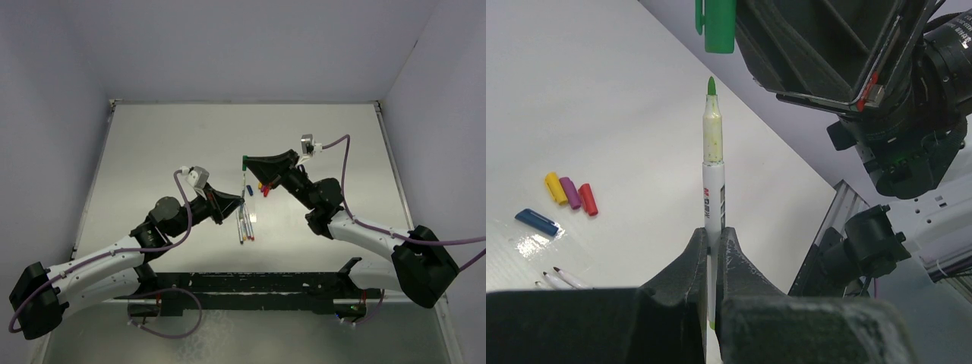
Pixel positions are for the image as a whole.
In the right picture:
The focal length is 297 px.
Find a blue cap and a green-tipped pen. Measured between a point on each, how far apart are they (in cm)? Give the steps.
Blue cap: at (537, 222), depth ≈ 31.0 cm
Green-tipped pen: at (713, 182), depth ≈ 12.8 cm
Gap in the image plane ≈ 20.3 cm
Depth gap = 31.0 - 12.8 = 18.2 cm
Total distance = √(gap in the image plane² + depth gap²) = √(20.3² + 18.2²) = 27.3 cm
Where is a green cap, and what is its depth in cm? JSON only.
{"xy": [716, 22], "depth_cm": 10.4}
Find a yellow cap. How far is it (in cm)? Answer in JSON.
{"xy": [555, 187], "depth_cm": 34.3}
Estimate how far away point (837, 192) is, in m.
0.711
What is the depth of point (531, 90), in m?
0.415
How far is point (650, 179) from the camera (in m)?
0.435
